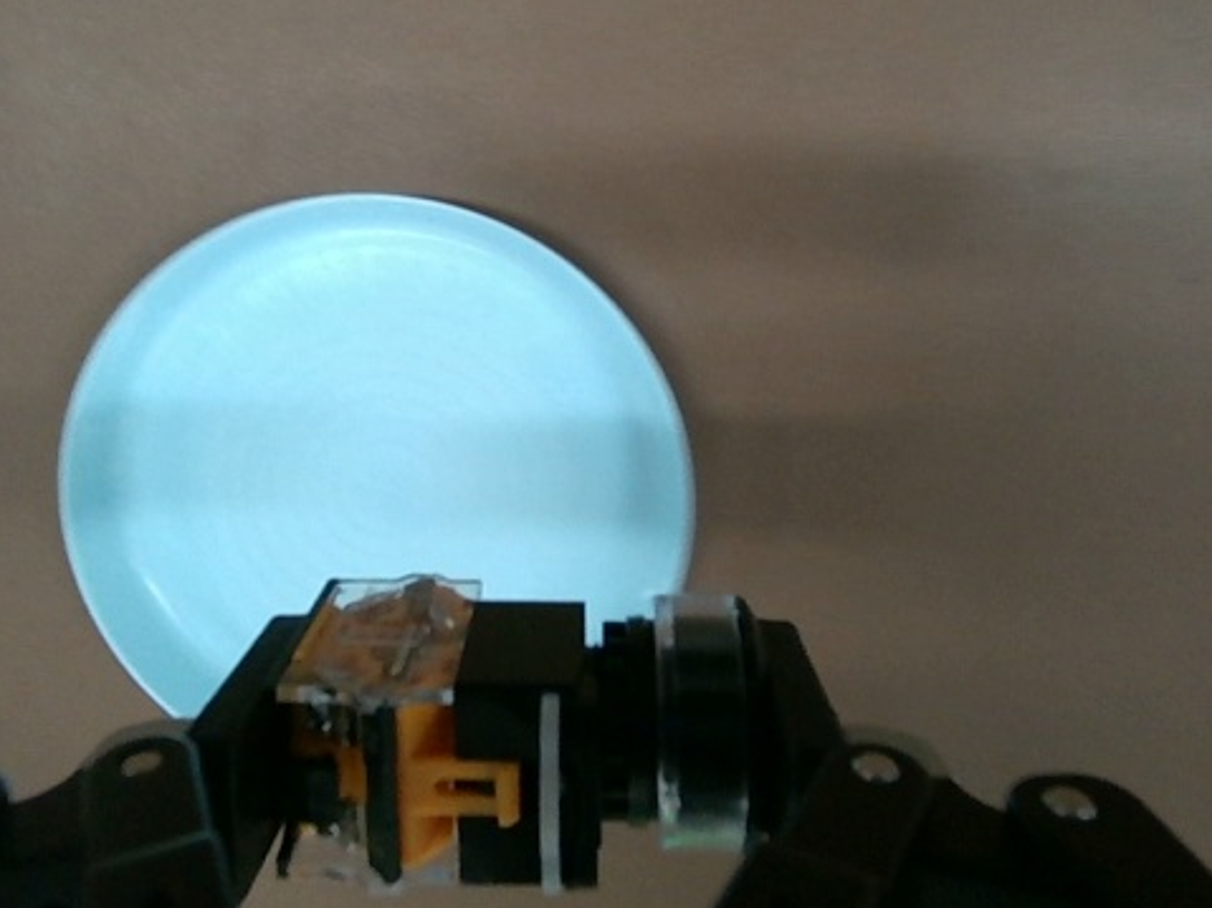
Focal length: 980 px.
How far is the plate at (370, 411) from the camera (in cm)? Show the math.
Actual span ~ 18.0 cm
Opposite edges: (60, 494), (660, 372)
Apparent span = sqrt((660 - 60)**2 + (494 - 372)**2) = 612 px
Distance = focal length * actual span / apparent span = 980 * 18.0 / 612 = 28.8 cm
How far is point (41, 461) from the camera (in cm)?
30.5
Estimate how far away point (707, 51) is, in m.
0.289
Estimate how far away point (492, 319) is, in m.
0.292
